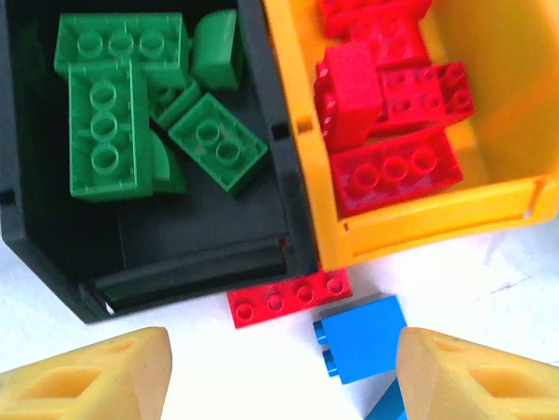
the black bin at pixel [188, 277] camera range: 7 in.
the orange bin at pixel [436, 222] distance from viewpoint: 7 in.
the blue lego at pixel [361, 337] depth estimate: 7 in.
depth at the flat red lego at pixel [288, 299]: 7 in.
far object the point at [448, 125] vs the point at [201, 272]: The point at [448, 125].
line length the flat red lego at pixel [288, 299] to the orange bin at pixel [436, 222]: 3 in.
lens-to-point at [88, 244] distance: 7 in.
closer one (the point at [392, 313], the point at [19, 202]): The point at [19, 202].
